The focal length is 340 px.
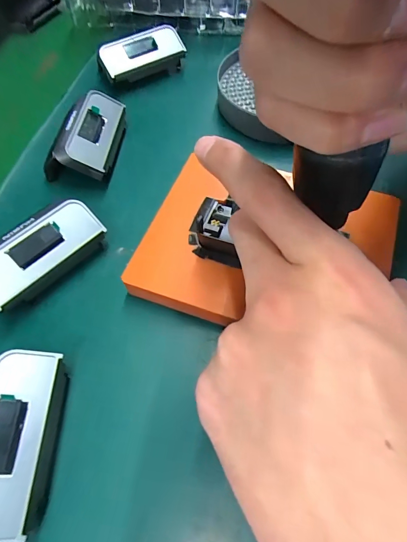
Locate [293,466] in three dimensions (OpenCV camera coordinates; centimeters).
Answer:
(2.4, 5.3, 9.2)

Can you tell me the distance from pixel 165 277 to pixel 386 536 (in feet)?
0.47

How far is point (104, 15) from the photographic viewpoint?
1.203ft

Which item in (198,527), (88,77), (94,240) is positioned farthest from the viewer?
(88,77)

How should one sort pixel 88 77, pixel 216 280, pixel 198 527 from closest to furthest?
pixel 198 527 < pixel 216 280 < pixel 88 77

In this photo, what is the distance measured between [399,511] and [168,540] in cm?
10.9

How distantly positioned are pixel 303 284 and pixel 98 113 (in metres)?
0.22

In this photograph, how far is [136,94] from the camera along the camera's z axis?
12.13 inches

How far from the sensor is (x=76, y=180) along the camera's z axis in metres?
0.25

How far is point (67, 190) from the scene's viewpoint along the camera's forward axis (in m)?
0.26

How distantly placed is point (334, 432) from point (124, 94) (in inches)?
12.15

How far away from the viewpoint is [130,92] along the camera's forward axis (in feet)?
1.00

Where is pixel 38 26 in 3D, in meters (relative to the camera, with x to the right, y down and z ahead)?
(-0.191, -0.285, 0.395)

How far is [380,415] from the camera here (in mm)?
88

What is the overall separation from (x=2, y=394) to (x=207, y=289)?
0.11 metres

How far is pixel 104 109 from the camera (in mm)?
261

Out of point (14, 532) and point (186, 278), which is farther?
point (186, 278)

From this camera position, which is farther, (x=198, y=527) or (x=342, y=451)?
(x=198, y=527)

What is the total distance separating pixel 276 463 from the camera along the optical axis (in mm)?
95

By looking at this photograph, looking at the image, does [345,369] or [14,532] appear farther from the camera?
[14,532]

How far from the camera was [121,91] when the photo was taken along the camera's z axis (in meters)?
0.30

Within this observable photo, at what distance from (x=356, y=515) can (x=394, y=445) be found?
19 mm

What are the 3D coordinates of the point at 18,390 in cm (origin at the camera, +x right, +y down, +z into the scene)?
(-8.5, 5.5, 15.7)
